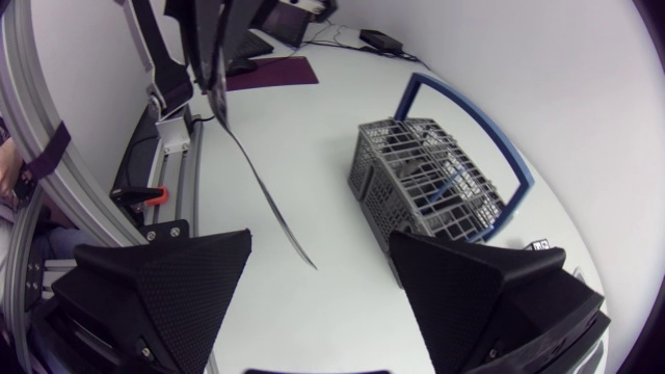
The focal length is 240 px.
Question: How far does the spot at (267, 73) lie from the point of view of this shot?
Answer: Estimated at 0.699 metres.

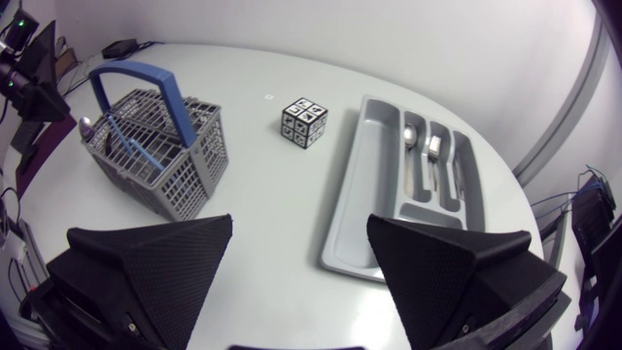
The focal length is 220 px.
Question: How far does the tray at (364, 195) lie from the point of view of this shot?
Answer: Estimated at 0.354 metres.

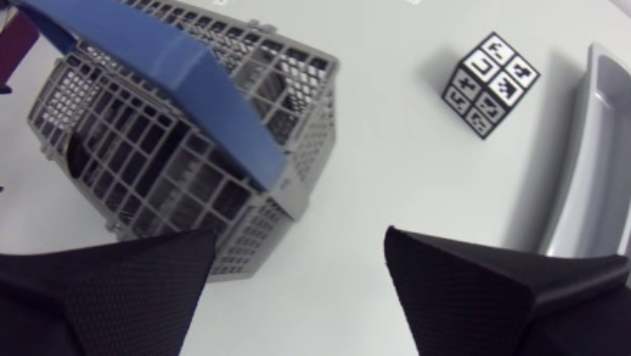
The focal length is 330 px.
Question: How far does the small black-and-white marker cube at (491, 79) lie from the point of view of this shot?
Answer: Estimated at 0.228 metres.

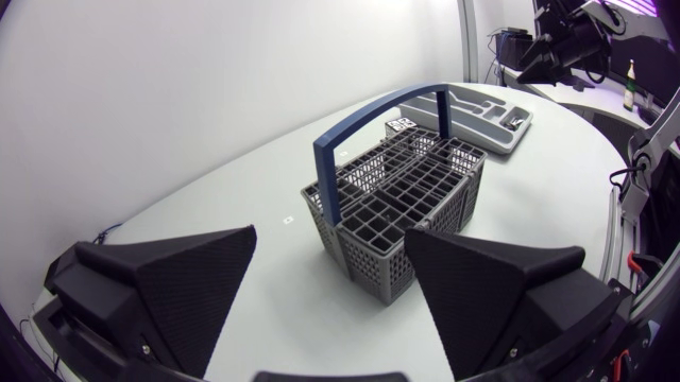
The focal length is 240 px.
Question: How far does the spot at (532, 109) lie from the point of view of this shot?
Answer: Estimated at 0.596 metres.

